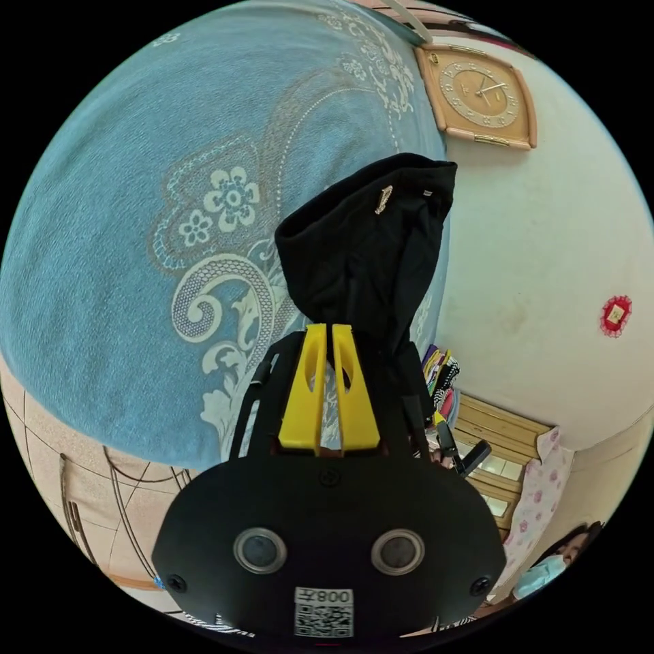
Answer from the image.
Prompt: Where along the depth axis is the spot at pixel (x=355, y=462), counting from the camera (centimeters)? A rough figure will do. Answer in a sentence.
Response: It's roughly 5 cm from the lens.

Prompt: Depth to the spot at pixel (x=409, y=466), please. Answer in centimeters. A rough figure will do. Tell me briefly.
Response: 5 cm from the camera.

